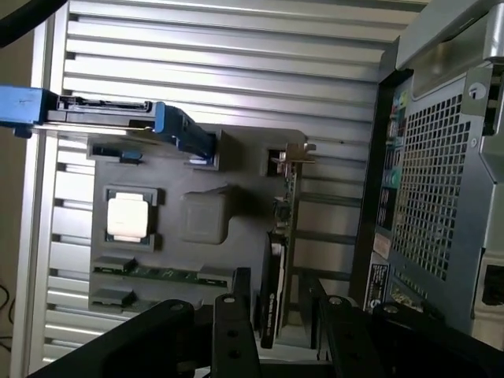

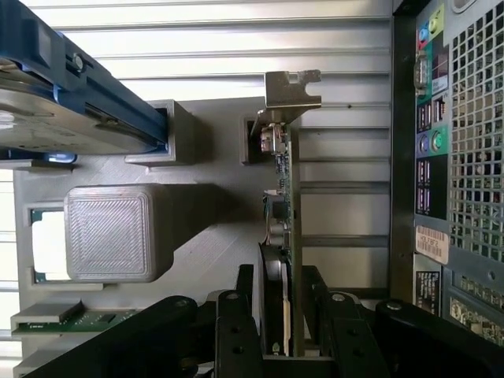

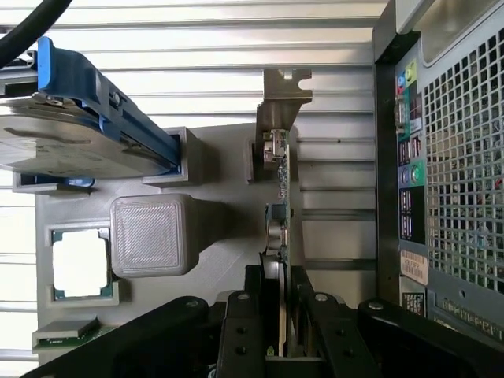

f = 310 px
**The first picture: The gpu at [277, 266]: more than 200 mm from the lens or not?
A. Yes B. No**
A

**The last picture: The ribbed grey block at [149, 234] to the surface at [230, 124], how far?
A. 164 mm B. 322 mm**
A

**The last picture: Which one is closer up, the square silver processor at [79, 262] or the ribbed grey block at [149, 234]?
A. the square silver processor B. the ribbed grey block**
B

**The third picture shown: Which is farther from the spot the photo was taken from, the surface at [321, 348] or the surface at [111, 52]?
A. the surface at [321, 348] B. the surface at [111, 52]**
B

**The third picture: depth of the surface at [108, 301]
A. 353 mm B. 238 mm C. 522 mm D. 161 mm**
B

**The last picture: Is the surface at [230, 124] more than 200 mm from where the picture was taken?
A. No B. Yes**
B

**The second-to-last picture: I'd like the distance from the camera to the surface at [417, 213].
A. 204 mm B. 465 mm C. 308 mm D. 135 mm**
A

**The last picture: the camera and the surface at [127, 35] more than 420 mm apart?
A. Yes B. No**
B

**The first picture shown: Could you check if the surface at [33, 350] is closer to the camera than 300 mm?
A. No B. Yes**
A

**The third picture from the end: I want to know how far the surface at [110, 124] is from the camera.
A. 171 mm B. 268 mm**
A

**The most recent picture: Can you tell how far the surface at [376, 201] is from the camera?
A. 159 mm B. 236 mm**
B

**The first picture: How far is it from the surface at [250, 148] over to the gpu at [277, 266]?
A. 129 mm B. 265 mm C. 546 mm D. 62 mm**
A

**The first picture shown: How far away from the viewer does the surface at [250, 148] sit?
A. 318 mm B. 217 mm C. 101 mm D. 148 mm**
A

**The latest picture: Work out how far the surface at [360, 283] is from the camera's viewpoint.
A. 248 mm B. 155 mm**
A

